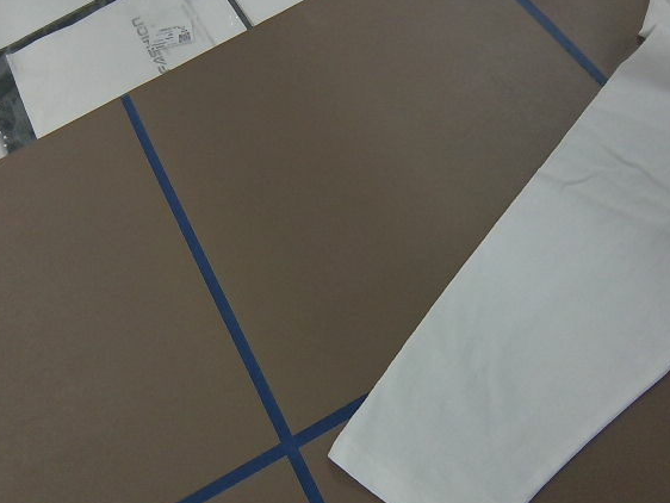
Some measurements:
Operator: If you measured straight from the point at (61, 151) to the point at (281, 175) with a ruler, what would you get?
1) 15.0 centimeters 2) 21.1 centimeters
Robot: 2
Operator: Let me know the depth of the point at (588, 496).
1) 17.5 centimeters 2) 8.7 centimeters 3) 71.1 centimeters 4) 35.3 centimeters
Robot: 4
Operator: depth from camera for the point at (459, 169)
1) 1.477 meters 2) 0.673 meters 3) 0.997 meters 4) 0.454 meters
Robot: 4
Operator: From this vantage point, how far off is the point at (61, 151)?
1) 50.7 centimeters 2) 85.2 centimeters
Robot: 1
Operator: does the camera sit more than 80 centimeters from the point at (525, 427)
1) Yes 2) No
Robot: 2
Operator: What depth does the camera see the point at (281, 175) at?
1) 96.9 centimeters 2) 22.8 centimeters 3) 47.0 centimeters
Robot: 3
